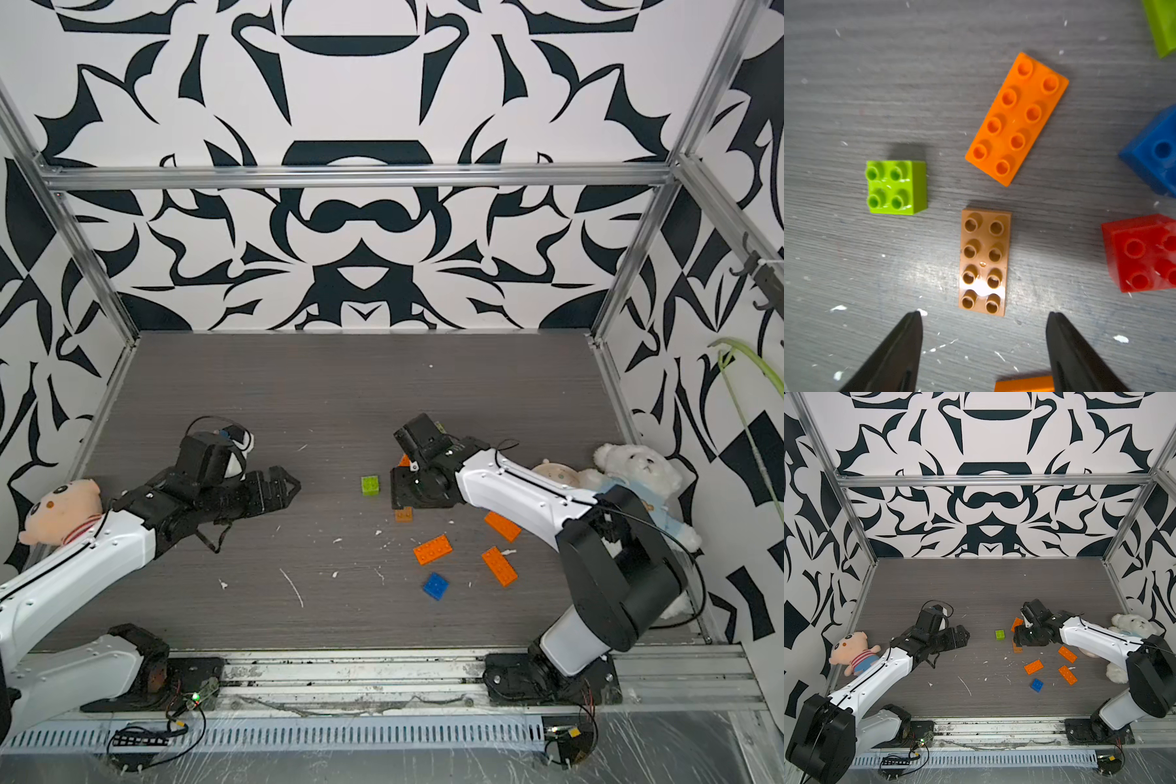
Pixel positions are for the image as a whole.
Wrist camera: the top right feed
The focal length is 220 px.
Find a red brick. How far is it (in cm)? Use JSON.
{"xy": [1146, 252], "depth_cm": 10.8}
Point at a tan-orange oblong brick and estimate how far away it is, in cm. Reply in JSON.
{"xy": [983, 261], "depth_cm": 13.8}
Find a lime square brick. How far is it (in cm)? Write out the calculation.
Location: (896, 186)
Endpoints: (868, 188), (926, 188)
Span in pixels = 926 − 868 = 58 px
Physical span ≈ 3.6 cm
Depth = focal length × physical span ÷ span in pixels = 220 × 3.6 ÷ 58 = 13.7 cm
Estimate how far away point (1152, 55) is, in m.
0.114
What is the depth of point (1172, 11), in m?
0.101
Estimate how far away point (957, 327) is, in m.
0.160
